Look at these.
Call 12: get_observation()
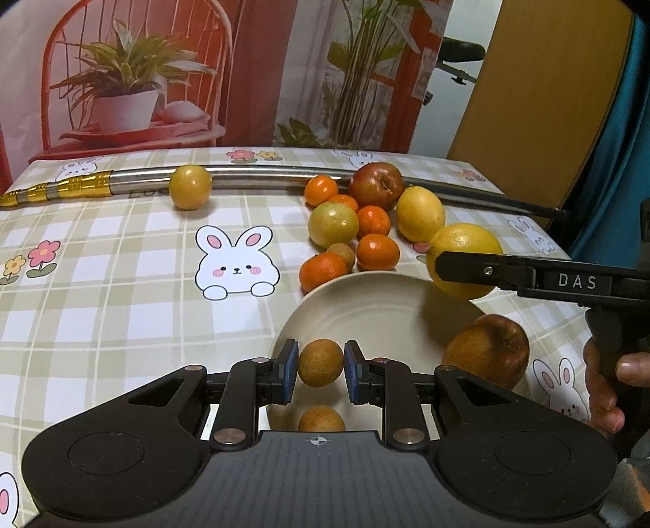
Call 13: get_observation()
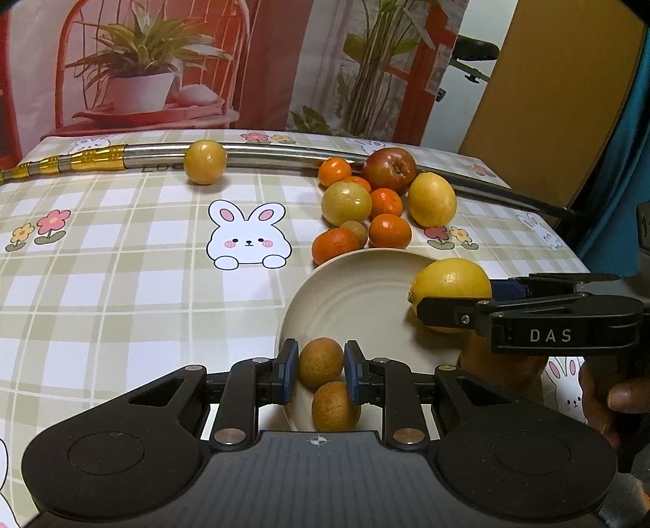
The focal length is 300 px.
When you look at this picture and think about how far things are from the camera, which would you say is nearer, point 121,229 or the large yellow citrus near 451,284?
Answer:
The large yellow citrus near 451,284.
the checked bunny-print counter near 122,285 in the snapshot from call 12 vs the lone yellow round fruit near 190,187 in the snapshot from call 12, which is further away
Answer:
The lone yellow round fruit.
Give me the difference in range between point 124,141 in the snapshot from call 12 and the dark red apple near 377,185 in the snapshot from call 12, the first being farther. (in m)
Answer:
About 0.188 metres.
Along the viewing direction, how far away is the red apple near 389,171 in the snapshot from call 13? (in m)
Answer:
About 0.306 metres.
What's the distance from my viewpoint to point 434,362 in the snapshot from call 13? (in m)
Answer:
About 0.195 metres.
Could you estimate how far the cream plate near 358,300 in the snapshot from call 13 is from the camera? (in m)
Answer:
About 0.218 metres.
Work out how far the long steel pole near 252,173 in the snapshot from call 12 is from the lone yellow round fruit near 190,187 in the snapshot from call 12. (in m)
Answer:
About 0.082 metres.
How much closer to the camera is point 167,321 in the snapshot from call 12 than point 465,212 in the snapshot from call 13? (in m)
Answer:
0.185 metres.
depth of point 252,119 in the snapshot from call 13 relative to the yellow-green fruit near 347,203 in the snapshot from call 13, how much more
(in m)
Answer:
About 0.340 metres.
